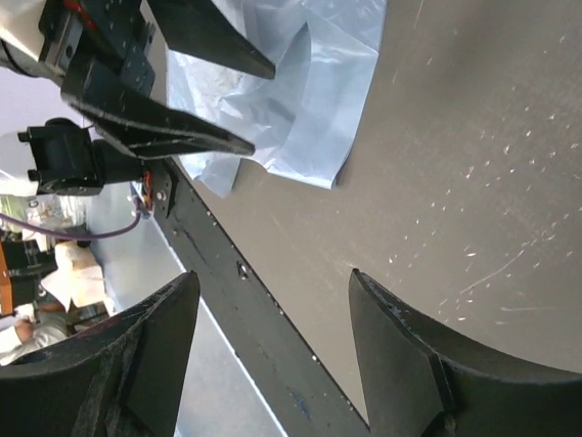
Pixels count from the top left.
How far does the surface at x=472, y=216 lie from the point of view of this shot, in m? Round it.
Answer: Maybe 0.22m.
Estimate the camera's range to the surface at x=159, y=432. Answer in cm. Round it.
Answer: It's 10cm away.
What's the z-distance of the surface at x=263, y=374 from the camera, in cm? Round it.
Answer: Maybe 42cm.
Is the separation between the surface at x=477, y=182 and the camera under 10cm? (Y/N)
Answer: N
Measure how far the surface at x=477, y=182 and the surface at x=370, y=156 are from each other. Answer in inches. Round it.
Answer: 3in or so.
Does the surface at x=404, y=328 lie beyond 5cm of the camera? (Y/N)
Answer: Y
